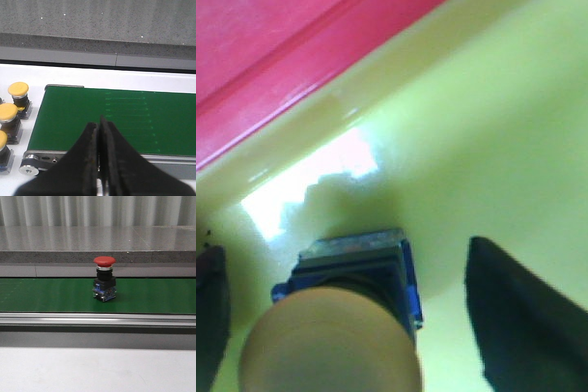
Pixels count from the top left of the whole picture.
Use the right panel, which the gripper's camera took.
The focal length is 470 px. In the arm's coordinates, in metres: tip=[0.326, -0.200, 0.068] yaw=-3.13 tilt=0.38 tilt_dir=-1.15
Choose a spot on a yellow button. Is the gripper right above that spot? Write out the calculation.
Yellow button: pixel (330, 339)
Where the gripper would land: (352, 278)
Error right in the picture ~ 0.001 m
Error up in the picture ~ -0.002 m
Picture right, in the arm's axes = (cos(yaw), sin(yaw)) = (cos(-3.13), sin(-3.13)) = (-1.000, -0.012)
Picture up, in the arm's axes = (-sin(yaw), cos(yaw)) = (0.012, -1.000)
Move = error right * picture right + error up * picture up = 0.001 * (-1.000, -0.012) + (-0.002) * (0.012, -1.000) = (-0.001, 0.002) m
Goal = tip + move = (0.326, -0.200) + (-0.001, 0.002) = (0.325, -0.198) m
Distance to move = sqrt((-0.001)**2 + 0.002**2) = 0.002 m
Lined up (within 0.02 m)? 0.002 < 0.02, so yes
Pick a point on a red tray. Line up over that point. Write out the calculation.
Red tray: pixel (231, 24)
Where the gripper would land: (352, 278)
Error right in the picture ~ -0.043 m
Error up in the picture ~ 0.074 m
Picture right, in the arm's axes = (cos(yaw), sin(yaw)) = (cos(-3.13), sin(-3.13)) = (-1.000, -0.012)
Picture up, in the arm's axes = (-sin(yaw), cos(yaw)) = (0.012, -1.000)
Move = error right * picture right + error up * picture up = -0.043 * (-1.000, -0.012) + 0.074 * (0.012, -1.000) = (0.044, -0.073) m
Goal = tip + move = (0.326, -0.200) + (0.044, -0.073) = (0.370, -0.273) m
Distance to move = sqrt(0.044**2 + (-0.073)**2) = 0.085 m
Lined up already (within 0.02 m)? 0.085 >= 0.02, so no
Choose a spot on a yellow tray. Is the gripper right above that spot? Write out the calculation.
Yellow tray: pixel (521, 122)
Where the gripper would land: (352, 278)
Error right in the picture ~ 0.048 m
Error up in the picture ~ 0.038 m
Picture right, in the arm's axes = (cos(yaw), sin(yaw)) = (cos(-3.13), sin(-3.13)) = (-1.000, -0.012)
Picture up, in the arm's axes = (-sin(yaw), cos(yaw)) = (0.012, -1.000)
Move = error right * picture right + error up * picture up = 0.048 * (-1.000, -0.012) + 0.038 * (0.012, -1.000) = (-0.048, -0.039) m
Goal = tip + move = (0.326, -0.200) + (-0.048, -0.039) = (0.278, -0.239) m
Distance to move = sqrt((-0.048)**2 + (-0.039)**2) = 0.062 m
Lined up (within 0.02 m)? 0.062 >= 0.02, so no
